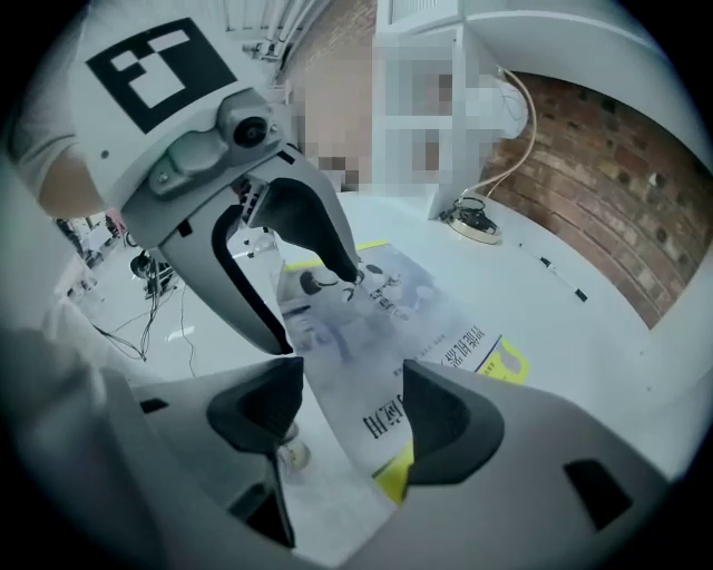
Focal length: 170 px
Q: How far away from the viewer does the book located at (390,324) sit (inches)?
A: Around 6.3 inches.
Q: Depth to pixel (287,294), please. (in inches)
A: Around 6.9 inches.
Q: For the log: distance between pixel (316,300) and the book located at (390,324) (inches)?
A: Around 3.1 inches.
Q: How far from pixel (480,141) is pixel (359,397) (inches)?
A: Around 23.5 inches.
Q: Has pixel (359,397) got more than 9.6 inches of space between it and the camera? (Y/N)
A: N.
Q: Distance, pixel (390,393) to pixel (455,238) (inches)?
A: Around 14.1 inches.
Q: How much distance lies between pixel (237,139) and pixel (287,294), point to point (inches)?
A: Around 5.7 inches.
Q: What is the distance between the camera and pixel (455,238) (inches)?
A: Around 13.7 inches.
